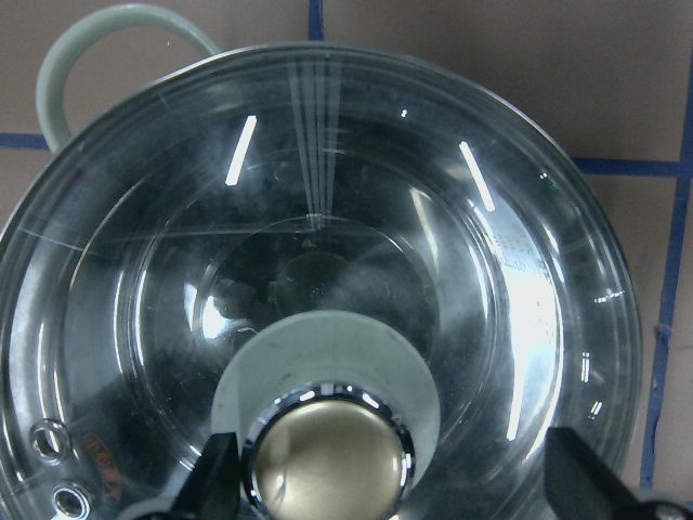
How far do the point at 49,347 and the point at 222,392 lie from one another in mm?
83

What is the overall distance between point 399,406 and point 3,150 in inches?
11.31

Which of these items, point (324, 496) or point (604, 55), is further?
point (604, 55)

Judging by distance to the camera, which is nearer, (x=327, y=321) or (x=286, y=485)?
(x=286, y=485)

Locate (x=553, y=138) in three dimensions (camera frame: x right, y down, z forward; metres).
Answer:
(0.126, -0.075, 0.311)

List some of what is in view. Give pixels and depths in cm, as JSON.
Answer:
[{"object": "knob", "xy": [330, 460], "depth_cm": 12.7}]

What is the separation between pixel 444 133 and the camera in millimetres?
190

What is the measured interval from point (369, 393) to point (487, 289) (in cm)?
12.3

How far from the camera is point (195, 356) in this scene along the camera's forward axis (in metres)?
0.249

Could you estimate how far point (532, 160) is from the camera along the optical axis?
0.604 ft

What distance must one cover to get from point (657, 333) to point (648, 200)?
0.293 ft

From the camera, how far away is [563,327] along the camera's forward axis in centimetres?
20.9

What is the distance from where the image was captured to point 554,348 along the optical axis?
21.4 cm

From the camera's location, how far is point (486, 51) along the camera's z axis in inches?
11.85

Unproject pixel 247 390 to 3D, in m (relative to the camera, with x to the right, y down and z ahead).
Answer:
(-0.030, 0.038, 0.144)

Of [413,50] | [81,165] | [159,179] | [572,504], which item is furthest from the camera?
[413,50]

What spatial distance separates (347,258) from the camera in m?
0.255

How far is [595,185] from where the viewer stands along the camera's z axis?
317mm
